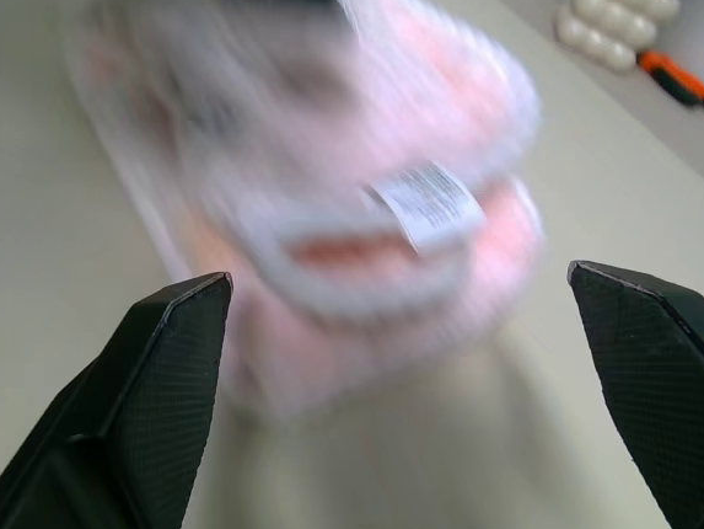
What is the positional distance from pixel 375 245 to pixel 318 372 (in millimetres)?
38

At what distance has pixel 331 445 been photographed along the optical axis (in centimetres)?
12.5

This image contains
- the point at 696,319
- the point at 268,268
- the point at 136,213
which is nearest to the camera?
the point at 696,319

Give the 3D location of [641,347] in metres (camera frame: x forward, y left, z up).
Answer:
(0.077, -0.046, -0.013)

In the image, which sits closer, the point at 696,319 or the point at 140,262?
the point at 696,319

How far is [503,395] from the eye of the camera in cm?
15.2

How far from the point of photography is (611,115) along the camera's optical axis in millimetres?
382

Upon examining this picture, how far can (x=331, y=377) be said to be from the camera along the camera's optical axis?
0.132 metres

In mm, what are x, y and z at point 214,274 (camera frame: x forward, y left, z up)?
(97, 27, -2)

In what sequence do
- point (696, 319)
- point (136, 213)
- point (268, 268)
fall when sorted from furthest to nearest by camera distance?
point (136, 213) → point (268, 268) → point (696, 319)

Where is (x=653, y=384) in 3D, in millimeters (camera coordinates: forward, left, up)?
(74, -46, -18)

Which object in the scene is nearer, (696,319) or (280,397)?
(696,319)

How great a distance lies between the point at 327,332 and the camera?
137mm

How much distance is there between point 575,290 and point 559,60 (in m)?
0.399

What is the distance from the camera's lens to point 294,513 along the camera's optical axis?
11.4 cm

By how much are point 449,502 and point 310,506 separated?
3.7cm

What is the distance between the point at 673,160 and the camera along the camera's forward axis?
36.1 cm

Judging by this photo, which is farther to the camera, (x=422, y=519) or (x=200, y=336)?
(x=422, y=519)

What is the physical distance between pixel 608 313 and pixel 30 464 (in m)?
0.091

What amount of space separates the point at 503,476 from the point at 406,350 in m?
0.044

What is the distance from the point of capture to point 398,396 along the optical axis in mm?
138

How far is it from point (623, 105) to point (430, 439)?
1.296ft

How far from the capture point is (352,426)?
5.09 inches
